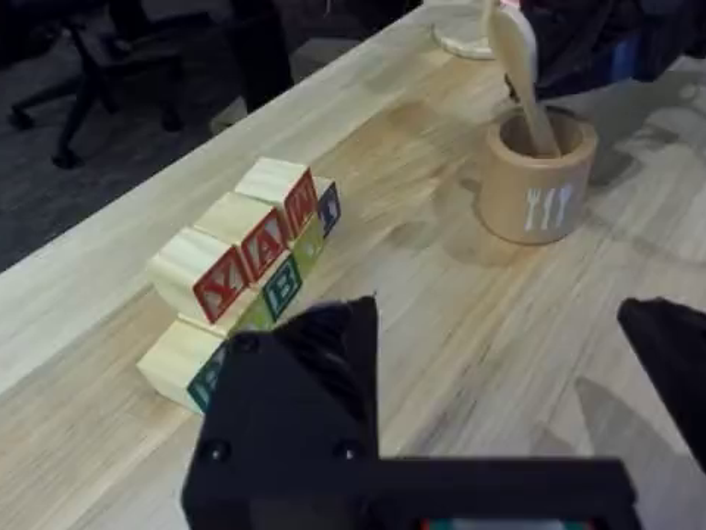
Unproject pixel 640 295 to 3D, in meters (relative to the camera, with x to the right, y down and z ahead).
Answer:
(0.154, 0.016, 0.280)

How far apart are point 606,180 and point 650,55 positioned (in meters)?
0.099

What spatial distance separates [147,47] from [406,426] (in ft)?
8.760

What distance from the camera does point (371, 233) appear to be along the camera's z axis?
0.335 meters

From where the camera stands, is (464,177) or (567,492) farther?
(464,177)

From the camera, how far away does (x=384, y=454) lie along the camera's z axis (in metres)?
0.240

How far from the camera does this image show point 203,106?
7.168 feet

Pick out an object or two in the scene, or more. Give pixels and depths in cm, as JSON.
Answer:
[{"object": "spoon", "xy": [515, 66], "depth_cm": 26.2}, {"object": "cup", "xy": [540, 177], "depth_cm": 27.5}]

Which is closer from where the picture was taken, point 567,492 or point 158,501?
point 567,492

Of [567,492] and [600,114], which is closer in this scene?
[567,492]

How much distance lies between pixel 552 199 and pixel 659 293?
0.076 metres

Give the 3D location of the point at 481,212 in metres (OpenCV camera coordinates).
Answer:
(0.079, -0.032, 0.326)

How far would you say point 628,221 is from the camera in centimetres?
31.6

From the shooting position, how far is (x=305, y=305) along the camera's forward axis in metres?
0.302

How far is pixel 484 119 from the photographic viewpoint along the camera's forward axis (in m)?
0.401

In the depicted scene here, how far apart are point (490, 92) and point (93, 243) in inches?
12.34

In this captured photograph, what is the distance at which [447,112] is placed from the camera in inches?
16.30

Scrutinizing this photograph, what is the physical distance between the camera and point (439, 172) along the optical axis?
1.202 feet
